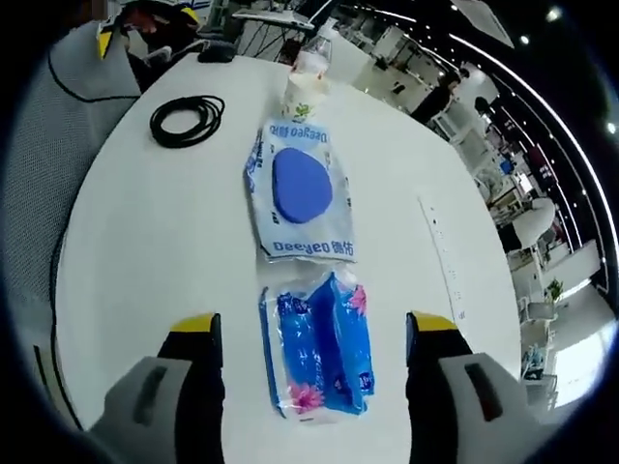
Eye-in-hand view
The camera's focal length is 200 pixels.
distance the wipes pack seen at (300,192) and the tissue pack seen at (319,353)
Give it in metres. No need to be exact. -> 0.17
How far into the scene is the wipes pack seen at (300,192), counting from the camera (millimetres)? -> 239
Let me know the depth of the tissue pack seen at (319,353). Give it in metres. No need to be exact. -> 0.16
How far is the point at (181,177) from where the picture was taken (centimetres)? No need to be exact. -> 20
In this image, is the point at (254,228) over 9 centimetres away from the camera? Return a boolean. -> true
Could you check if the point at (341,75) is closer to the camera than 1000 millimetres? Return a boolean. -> false
